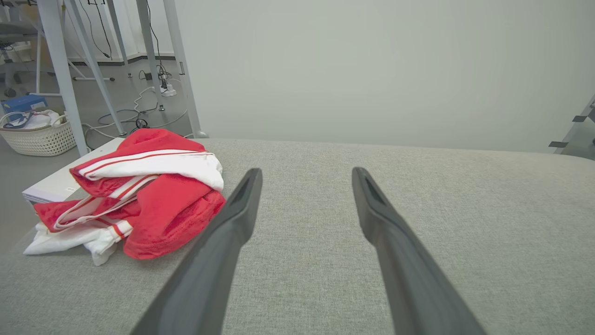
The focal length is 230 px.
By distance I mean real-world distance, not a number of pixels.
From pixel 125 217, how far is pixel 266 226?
0.159 m

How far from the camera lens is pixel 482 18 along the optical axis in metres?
0.511

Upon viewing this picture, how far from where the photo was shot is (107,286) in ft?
0.688

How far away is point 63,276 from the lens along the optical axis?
21.6cm

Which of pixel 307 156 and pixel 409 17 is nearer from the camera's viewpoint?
pixel 307 156

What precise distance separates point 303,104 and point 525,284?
569mm

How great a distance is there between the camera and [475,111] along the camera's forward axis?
0.640m

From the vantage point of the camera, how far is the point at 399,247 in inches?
2.58

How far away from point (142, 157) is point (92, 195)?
60 mm

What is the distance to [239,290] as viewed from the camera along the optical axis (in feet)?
0.692

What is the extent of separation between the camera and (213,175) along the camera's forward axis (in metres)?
0.280

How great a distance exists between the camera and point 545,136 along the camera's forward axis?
67.4 cm

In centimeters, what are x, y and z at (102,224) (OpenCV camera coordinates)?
(-21.2, 7.0, 23.8)

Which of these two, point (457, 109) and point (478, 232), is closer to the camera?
point (478, 232)

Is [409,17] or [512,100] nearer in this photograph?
[409,17]

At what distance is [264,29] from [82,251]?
0.549 m

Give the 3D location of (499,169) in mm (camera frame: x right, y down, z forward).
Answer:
(365, 16, 397)

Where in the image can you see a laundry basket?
(39, 135)

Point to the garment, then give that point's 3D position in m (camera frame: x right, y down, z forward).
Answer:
(140,200), at (-0.156, 0.041, 0.222)
